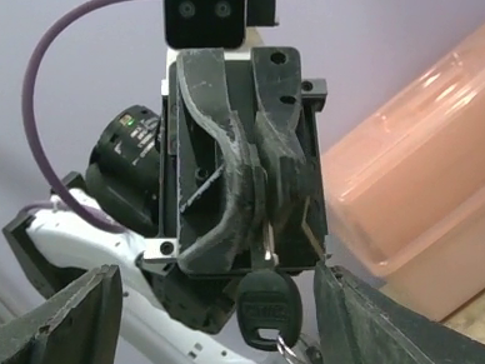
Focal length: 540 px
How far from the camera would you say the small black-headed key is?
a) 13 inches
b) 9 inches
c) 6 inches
c
